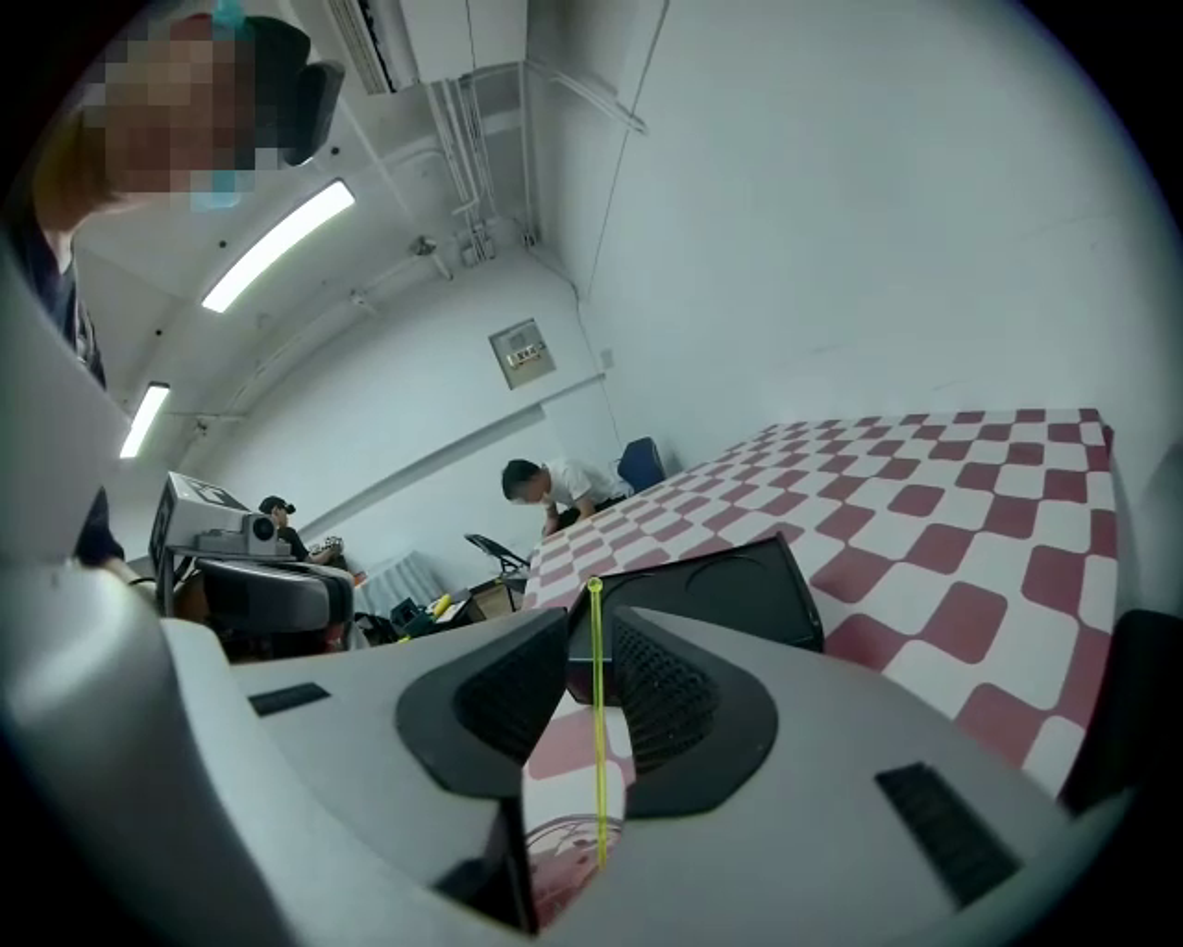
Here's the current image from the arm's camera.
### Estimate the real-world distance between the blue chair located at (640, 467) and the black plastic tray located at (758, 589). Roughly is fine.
185cm.

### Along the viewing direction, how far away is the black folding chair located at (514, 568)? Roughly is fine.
180cm.

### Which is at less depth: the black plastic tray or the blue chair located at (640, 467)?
The black plastic tray.

